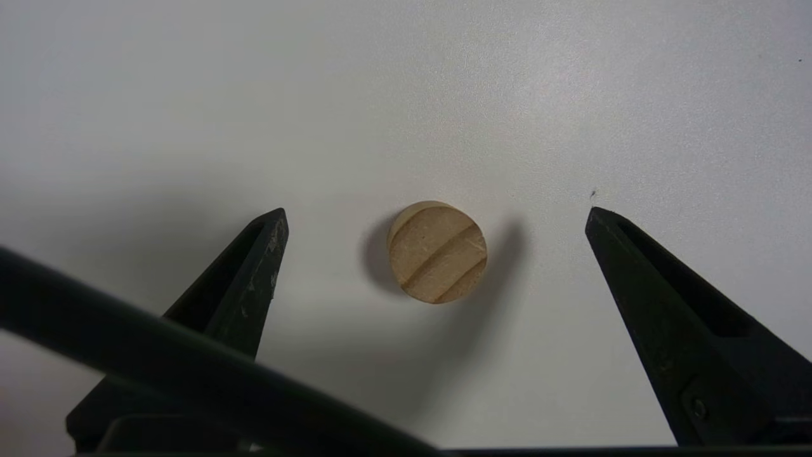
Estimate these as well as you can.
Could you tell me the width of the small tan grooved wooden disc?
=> Around 31 mm, I'd say.
